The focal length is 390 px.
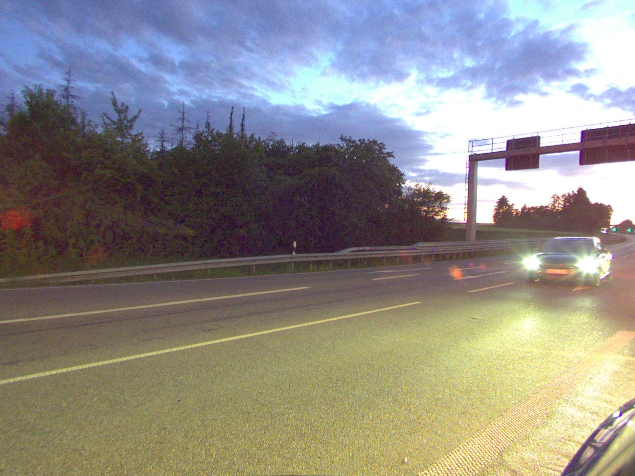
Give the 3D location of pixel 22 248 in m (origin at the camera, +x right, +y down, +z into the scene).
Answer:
(-11.14, 0.37, 14.25)

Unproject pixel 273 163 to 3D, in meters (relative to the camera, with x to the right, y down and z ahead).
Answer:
(-2.80, -4.54, 24.72)

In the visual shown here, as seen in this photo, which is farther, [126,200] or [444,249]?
[444,249]

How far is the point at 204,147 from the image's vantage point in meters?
18.2

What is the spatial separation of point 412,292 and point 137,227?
12.4 m

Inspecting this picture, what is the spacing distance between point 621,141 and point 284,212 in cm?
2121

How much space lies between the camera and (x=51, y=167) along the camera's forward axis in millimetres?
16663

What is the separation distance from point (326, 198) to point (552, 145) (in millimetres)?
16422

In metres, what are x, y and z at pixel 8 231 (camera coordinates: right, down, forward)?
(-11.55, -0.24, 14.02)

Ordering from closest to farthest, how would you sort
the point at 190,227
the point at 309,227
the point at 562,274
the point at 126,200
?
1. the point at 562,274
2. the point at 126,200
3. the point at 190,227
4. the point at 309,227

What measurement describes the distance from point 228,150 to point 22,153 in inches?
369

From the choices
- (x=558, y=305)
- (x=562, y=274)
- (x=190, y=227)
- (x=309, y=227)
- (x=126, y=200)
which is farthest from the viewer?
(x=309, y=227)

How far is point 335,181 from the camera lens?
2381 centimetres

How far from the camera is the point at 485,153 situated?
101ft

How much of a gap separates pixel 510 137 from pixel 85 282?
29728mm

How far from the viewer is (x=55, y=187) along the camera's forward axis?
1632cm

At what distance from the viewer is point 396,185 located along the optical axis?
2538 centimetres

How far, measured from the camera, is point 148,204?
18.2 metres

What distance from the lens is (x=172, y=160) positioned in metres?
18.3

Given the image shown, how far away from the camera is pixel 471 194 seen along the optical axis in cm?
3151

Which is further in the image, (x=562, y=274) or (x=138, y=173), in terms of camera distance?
(x=138, y=173)

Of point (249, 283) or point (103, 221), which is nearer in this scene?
point (249, 283)

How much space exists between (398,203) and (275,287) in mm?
16470
